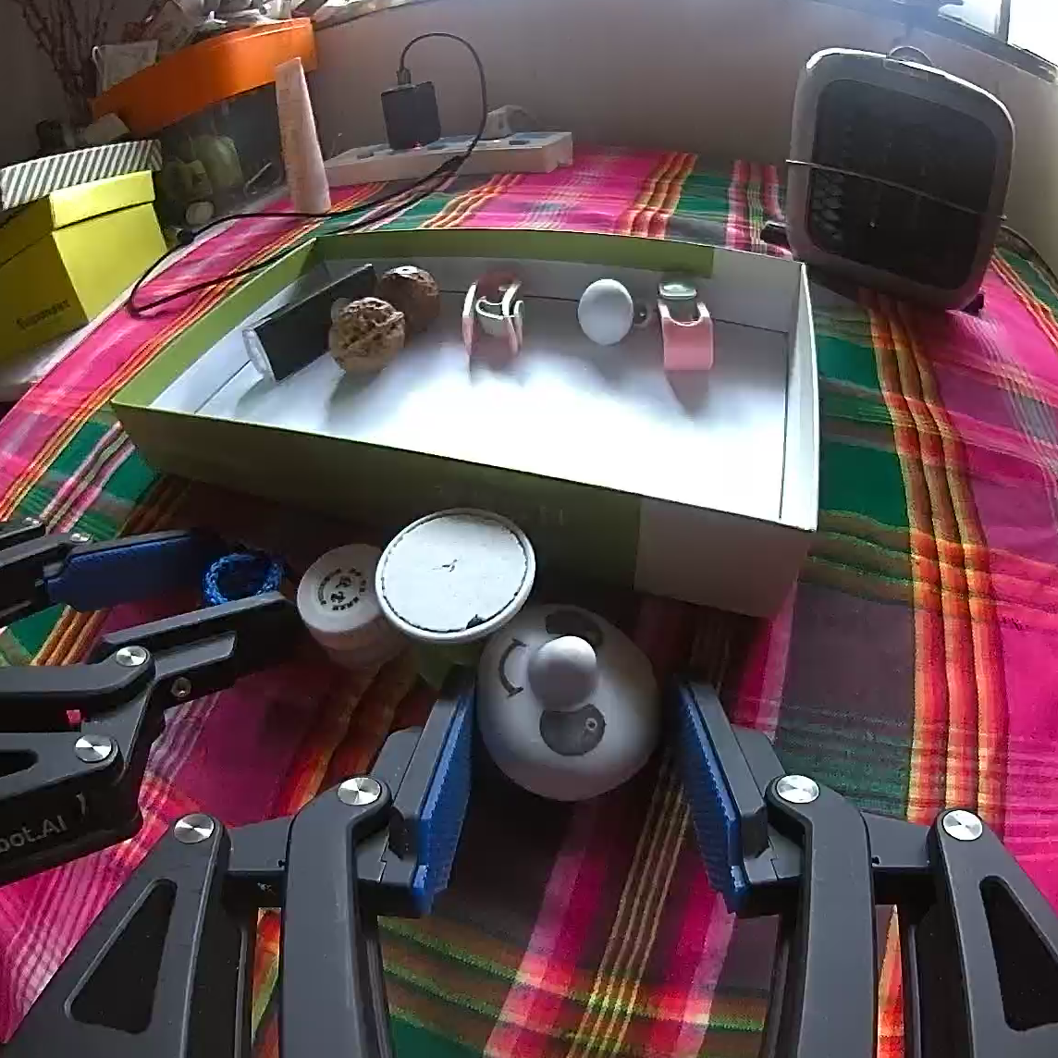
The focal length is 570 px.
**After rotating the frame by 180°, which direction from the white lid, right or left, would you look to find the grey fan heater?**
Left

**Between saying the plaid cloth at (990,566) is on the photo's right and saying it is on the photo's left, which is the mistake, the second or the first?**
The second

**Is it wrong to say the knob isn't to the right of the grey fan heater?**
No

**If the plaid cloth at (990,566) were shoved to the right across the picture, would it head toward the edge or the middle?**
The edge

